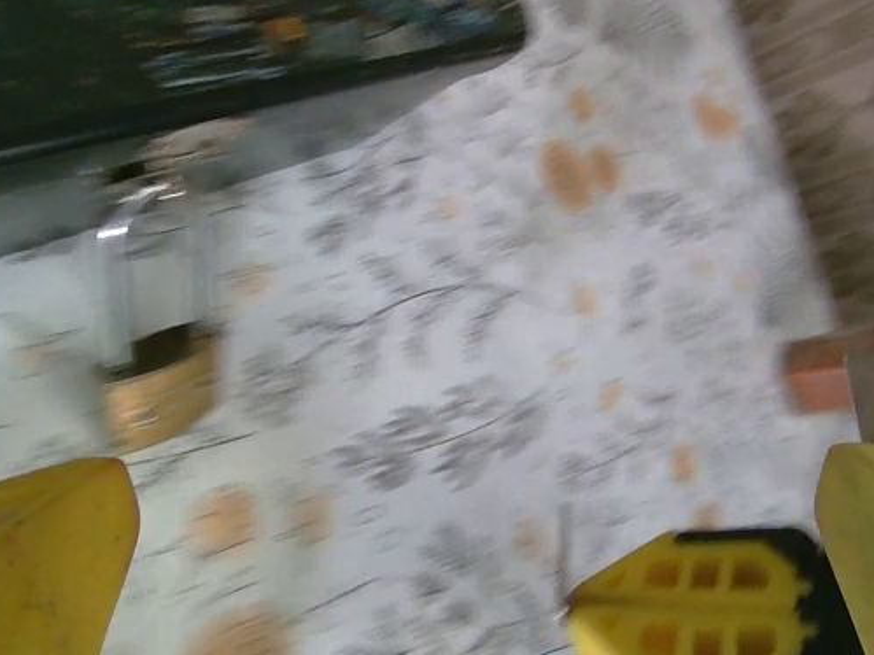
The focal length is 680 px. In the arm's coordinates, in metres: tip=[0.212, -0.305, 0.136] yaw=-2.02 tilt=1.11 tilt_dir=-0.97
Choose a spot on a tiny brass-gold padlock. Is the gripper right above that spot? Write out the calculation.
Tiny brass-gold padlock: at (160, 389)
Where the gripper would land: (136, 520)
Gap right in the image: about -0.008 m (measured in the arm's xy plane; from this camera angle, the point appears right of the landing spot)
Gap up in the image: about 0.028 m
Image right, in the arm's axes = (cos(yaw), sin(yaw)) = (cos(-2.02), sin(-2.02)) = (-0.434, -0.901)
Image up, in the arm's axes = (-sin(yaw), cos(yaw)) = (0.901, -0.434)
Move = gap right * image right + gap up * image up = -0.008 * (-0.434, -0.901) + 0.028 * (0.901, -0.434) = (0.029, -0.005) m
Goal = tip + move = (0.212, -0.305) + (0.029, -0.005) = (0.241, -0.310) m
Distance to move = sqrt(0.029^2 + (-0.005)^2) = 0.029 m
Lined up (within 0.02 m)? 0.029 >= 0.02, so no
